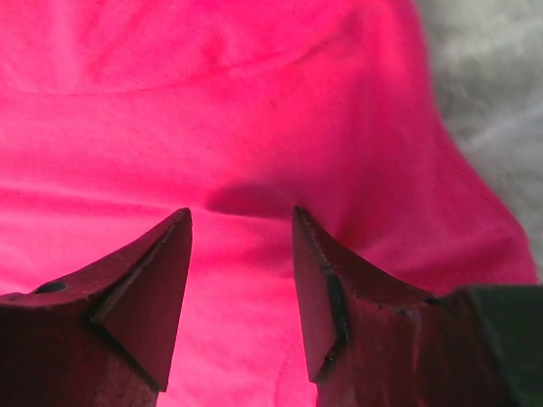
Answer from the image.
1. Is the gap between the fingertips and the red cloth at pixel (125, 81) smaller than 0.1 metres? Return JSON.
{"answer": true}
